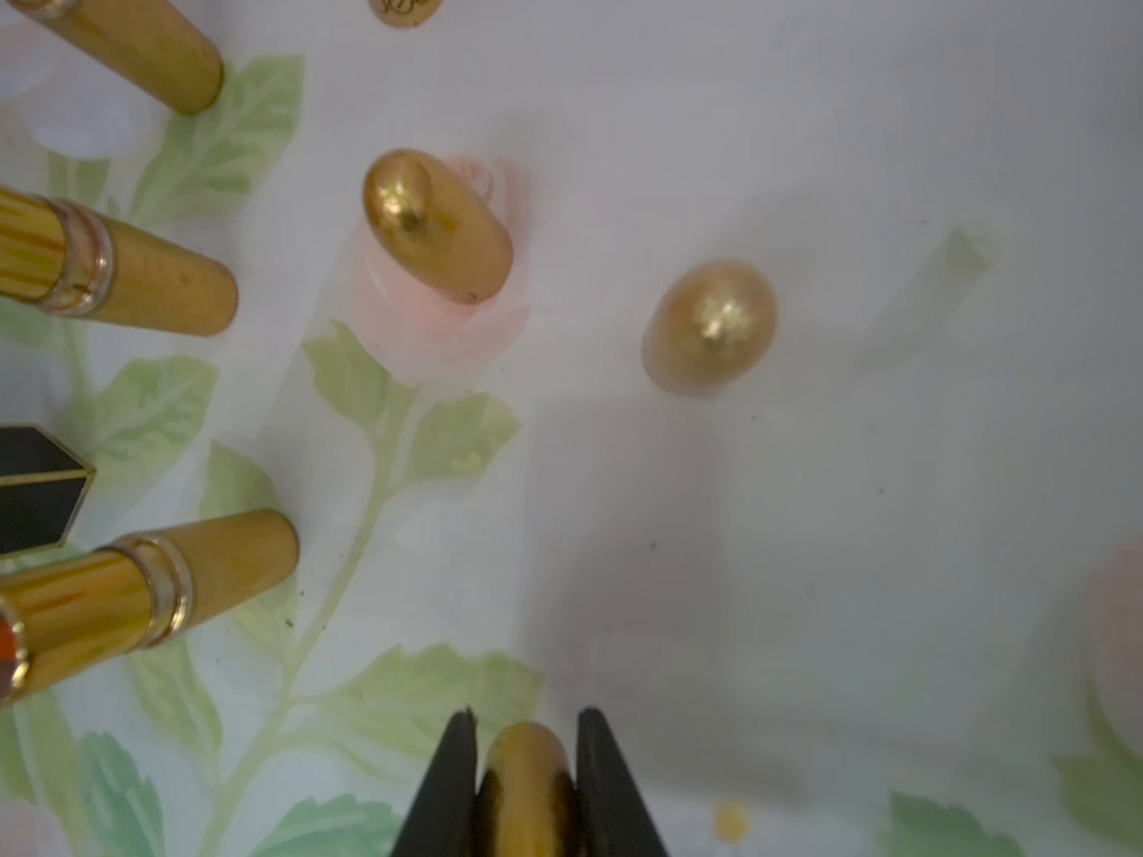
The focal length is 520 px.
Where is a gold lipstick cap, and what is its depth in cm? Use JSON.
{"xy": [431, 220], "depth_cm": 8.6}
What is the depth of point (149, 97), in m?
0.128
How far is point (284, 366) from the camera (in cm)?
12.4
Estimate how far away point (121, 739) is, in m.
0.137
